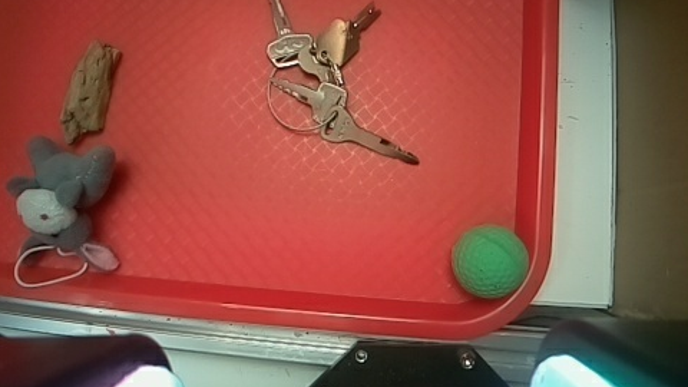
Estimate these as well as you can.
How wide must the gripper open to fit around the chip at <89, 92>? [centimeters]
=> Something like 2.7cm.
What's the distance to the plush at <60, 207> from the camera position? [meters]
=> About 0.263m from the camera.
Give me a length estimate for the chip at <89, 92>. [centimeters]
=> Looks like 6.5cm.
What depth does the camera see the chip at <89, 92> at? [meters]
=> Estimated at 0.293m.
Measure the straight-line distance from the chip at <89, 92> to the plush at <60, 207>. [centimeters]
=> The distance is about 7.8cm.
